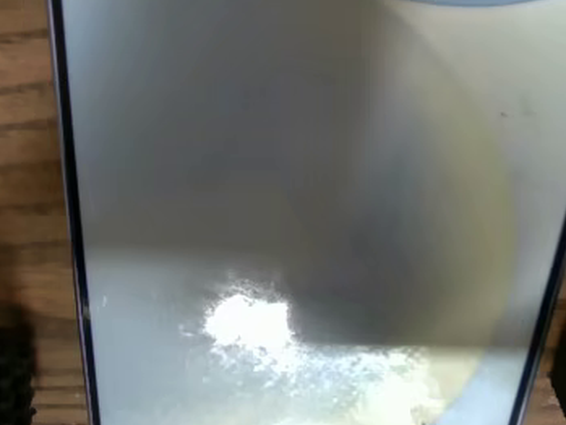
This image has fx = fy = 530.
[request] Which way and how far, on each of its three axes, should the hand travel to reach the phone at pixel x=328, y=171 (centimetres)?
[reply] 0.8 right; 3.8 up; 0.1 back
